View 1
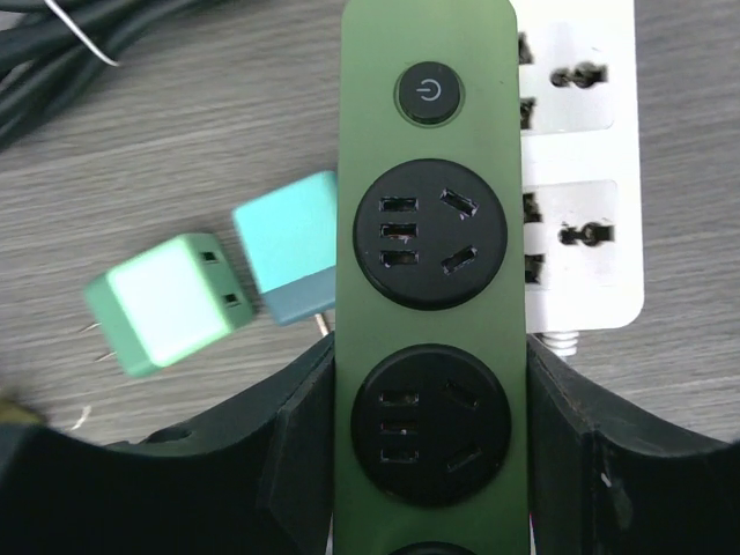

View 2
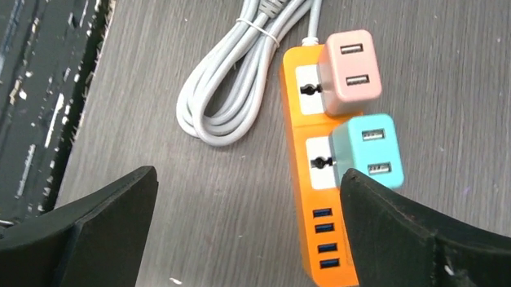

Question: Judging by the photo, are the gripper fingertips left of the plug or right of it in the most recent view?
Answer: left

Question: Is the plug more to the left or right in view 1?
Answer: left

